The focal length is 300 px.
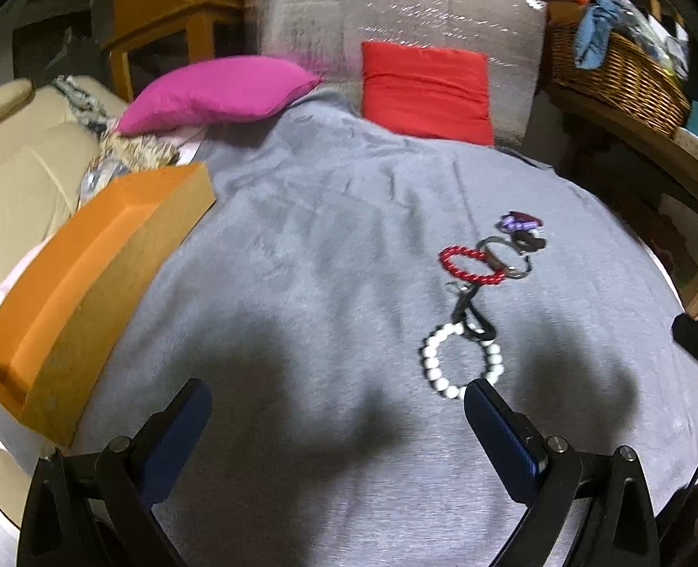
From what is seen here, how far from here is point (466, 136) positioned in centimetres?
72.3

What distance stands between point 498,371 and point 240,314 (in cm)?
21.3

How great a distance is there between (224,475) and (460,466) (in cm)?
15.2

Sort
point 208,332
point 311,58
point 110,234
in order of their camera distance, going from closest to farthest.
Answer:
point 208,332, point 110,234, point 311,58

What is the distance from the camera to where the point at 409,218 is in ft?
1.135

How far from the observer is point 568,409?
17.5cm

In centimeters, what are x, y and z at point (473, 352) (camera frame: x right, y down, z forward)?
(9.9, 5.3, 21.5)

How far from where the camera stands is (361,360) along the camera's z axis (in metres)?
0.213

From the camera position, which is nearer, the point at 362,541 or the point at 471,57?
the point at 362,541

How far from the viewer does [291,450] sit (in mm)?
164

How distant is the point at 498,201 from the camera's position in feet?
1.338

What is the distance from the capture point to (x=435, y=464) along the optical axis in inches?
6.28

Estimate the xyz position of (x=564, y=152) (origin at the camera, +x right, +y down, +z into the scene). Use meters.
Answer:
(0.839, -0.517, 0.847)

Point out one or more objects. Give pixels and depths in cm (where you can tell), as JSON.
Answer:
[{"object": "orange box", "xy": [89, 288], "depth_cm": 17.6}, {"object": "red bead bracelet", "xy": [469, 266]}, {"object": "grey blanket", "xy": [336, 234], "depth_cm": 32.6}, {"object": "white bead bracelet", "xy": [457, 360]}, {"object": "black clip", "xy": [474, 319], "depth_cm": 23.9}]

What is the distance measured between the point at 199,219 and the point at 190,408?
0.321 meters

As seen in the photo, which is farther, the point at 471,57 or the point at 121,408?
the point at 471,57

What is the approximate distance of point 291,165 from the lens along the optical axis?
48.1cm

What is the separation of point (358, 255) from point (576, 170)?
1.132 meters
